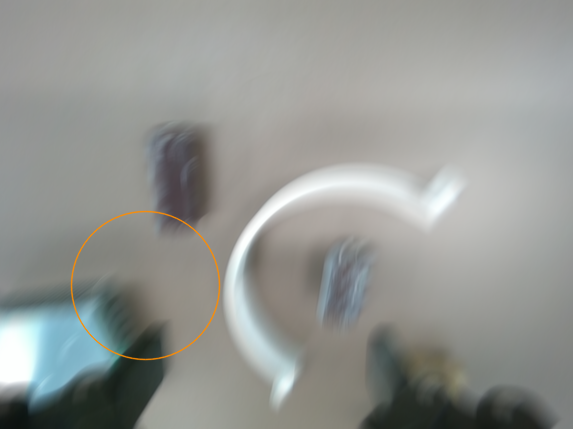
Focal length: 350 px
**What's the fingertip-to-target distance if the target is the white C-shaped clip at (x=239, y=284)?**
8.4 centimetres.

